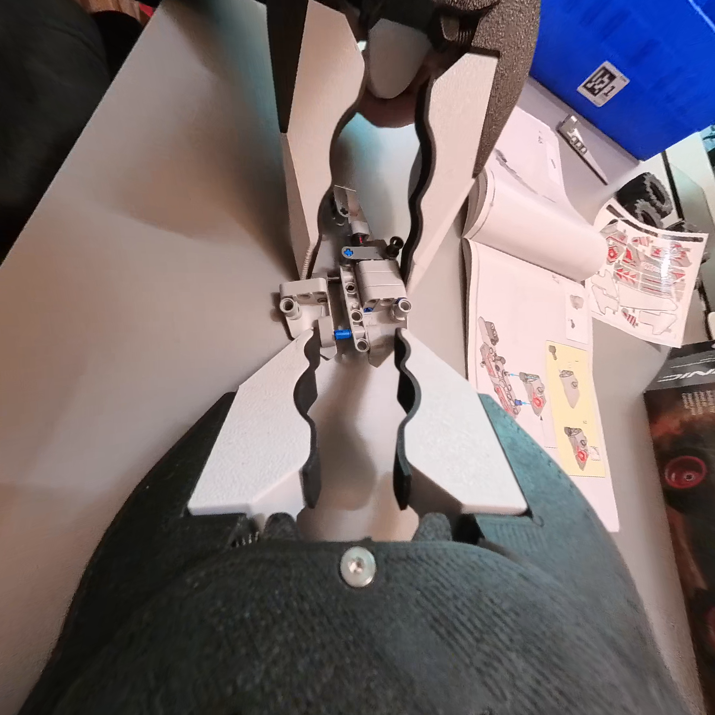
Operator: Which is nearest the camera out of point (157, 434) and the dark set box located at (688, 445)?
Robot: point (157, 434)
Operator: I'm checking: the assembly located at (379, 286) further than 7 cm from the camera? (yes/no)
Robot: yes
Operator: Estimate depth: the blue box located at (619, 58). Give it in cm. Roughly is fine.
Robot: 31 cm
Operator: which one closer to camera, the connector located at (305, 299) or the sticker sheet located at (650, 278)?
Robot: the connector
